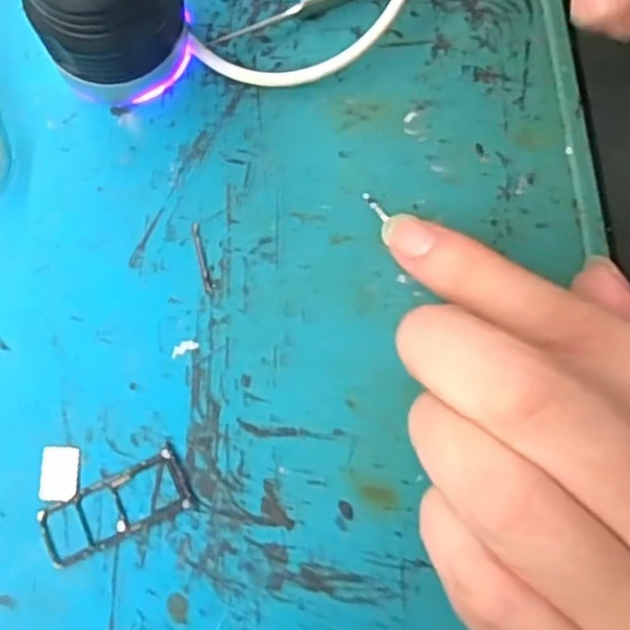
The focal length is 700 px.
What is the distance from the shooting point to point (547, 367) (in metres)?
0.150

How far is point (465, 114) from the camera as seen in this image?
21.1 centimetres

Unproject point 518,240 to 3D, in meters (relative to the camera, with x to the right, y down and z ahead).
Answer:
(0.053, -0.023, 0.208)

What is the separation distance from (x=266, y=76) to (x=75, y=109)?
0.058m

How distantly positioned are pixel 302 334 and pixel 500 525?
6.8cm

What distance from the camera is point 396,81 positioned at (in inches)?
8.24

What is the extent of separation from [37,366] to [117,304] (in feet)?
0.089

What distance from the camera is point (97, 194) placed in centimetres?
19.2

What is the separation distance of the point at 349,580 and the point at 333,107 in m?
0.125

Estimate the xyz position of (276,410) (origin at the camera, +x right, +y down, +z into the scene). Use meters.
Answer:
(-0.012, 0.024, 0.194)

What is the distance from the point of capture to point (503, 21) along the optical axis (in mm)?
216

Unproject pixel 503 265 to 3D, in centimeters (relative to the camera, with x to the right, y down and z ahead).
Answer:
(4.3, -1.4, 18.5)

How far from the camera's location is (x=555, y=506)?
0.490 feet

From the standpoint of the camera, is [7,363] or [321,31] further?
[321,31]

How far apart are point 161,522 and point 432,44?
155 mm

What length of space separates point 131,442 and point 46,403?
2.5 centimetres

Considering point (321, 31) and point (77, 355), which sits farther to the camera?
point (321, 31)

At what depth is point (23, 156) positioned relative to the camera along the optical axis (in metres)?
0.189

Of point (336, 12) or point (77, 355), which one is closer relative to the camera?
point (77, 355)

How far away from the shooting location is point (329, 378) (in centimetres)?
19.6

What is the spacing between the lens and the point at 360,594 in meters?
0.191
